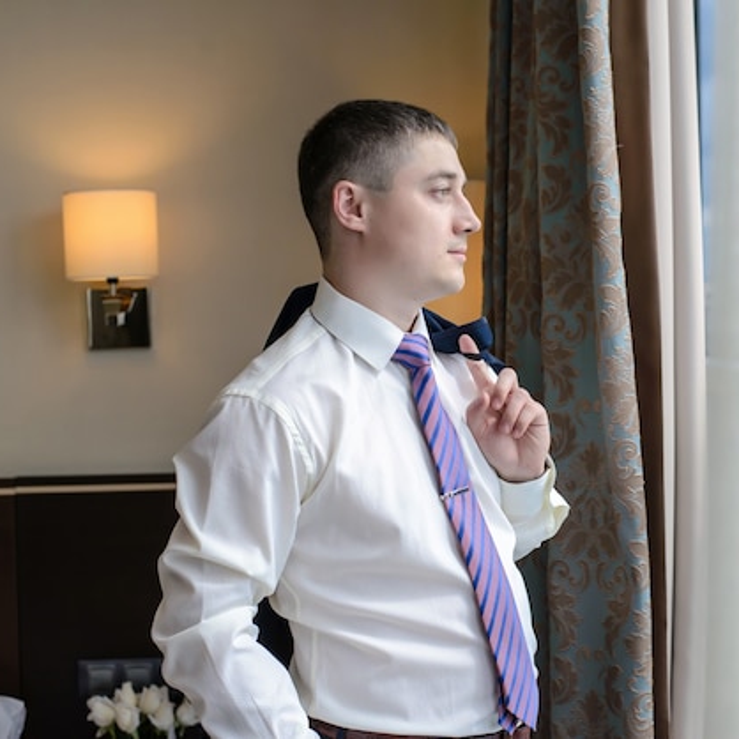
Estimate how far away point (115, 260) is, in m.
3.262
